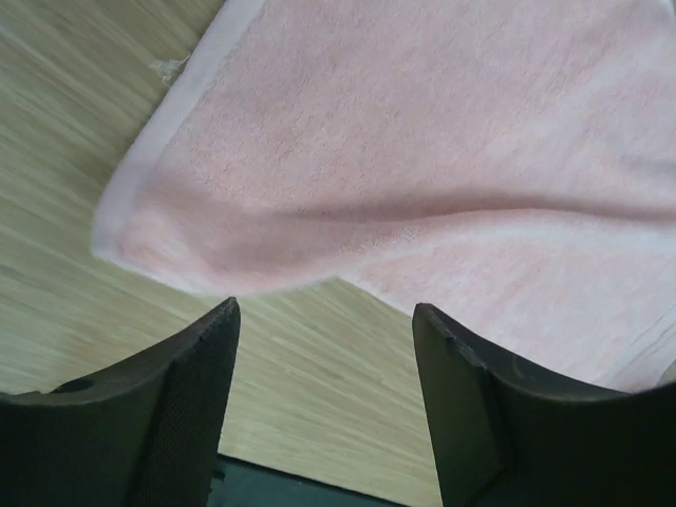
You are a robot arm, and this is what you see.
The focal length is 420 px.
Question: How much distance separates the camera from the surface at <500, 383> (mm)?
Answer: 76 millimeters

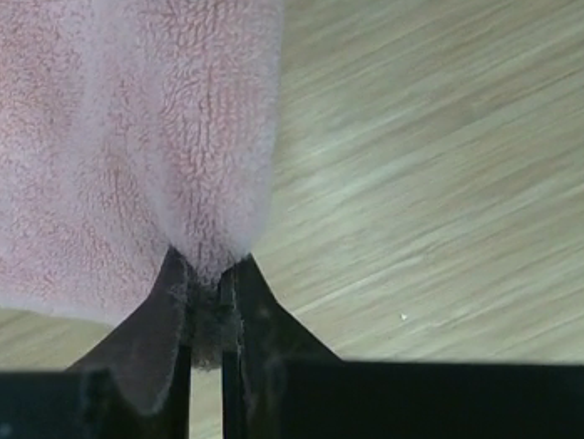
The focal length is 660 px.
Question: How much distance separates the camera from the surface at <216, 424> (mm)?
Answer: 245 millimeters

